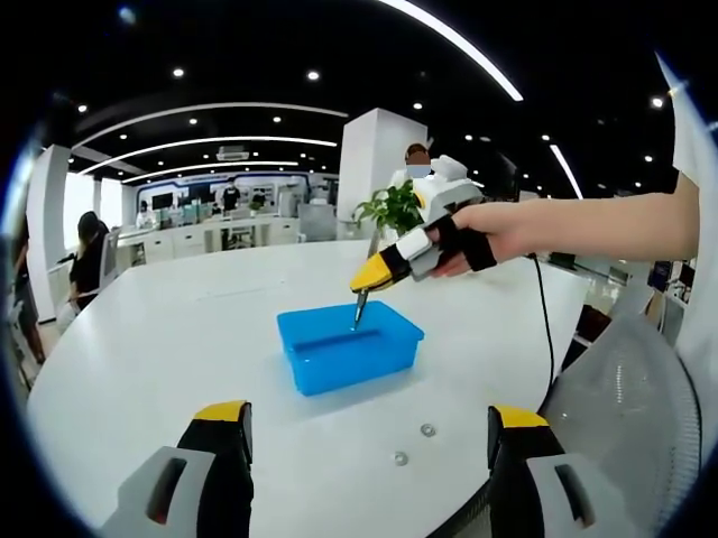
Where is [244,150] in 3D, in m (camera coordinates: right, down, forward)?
(-2.723, -3.010, 3.824)

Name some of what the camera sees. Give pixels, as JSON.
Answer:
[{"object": "white table", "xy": [168, 336]}, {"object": "container", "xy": [348, 350]}, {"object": "tweezers", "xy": [357, 311]}]

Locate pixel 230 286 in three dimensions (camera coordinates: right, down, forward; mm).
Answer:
(-371, -15, 541)

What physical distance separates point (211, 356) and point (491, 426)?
13.75 inches

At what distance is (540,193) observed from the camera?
4.01 m

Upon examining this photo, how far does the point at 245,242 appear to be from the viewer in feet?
12.98

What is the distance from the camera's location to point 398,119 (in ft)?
8.82

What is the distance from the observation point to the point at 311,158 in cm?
439.0

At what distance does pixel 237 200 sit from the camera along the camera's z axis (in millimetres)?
4116

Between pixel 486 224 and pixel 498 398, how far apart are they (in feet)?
0.70

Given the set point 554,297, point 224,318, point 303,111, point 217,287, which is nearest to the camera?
point 224,318

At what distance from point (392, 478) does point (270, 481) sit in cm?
10.4

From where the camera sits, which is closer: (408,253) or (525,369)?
(408,253)

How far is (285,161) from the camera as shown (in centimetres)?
427.3

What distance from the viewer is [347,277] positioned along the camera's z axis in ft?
2.20

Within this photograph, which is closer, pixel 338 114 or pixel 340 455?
pixel 340 455

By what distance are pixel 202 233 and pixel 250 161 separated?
10.050 feet

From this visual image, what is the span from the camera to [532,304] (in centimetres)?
57.8
